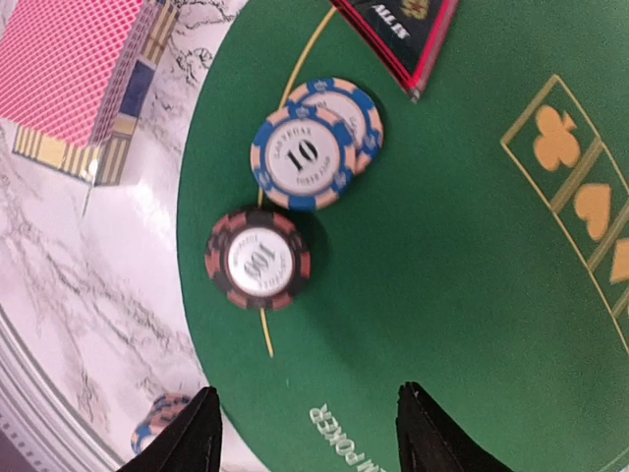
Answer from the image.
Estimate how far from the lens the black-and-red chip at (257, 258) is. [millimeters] approx. 131 mm
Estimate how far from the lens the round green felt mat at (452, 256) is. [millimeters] approx. 142 mm
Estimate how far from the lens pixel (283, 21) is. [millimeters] approx. 129 mm
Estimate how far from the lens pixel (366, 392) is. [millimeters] approx. 154 mm
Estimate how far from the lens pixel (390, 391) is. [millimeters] approx. 153 mm
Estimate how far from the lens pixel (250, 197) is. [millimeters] approx. 141 mm
